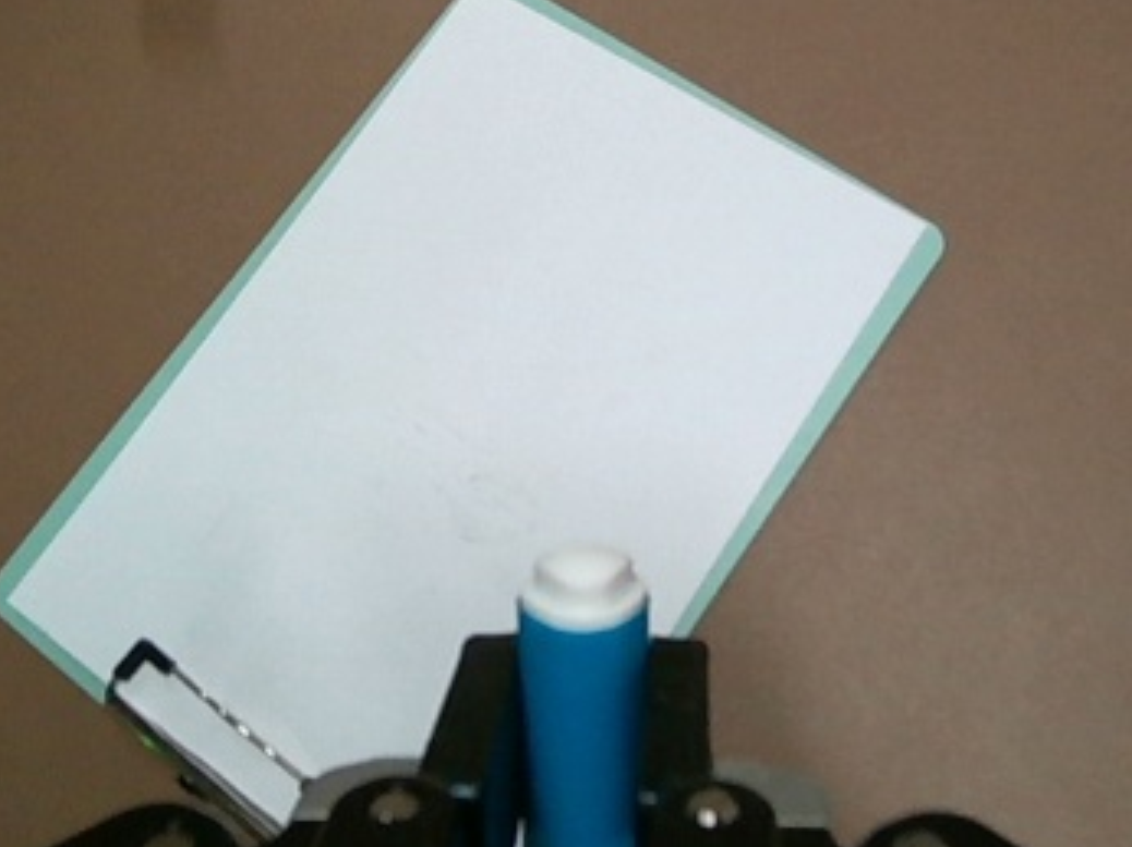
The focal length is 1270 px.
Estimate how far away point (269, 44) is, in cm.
52.5
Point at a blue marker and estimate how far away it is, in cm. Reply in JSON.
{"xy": [583, 600], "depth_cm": 14.7}
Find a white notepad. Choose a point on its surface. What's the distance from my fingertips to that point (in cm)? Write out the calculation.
Where the fingertips would meet: pixel (591, 722), depth: about 16.4 cm
White notepad: pixel (561, 305), depth: about 47.1 cm
Ahead = object depth - fingertip depth = 47.1 - 16.4 = 30.7 cm
Right of the fingertips: about -3.2 cm
Down from the fingertips: about -4.3 cm
Total distance = sqrt(ahead^2 + right^2 + down^2) = sqrt(30.7^2 + (-3.2)^2 + (-4.3)^2) = 31.2 cm
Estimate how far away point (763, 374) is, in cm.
45.4
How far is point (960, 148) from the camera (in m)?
0.474
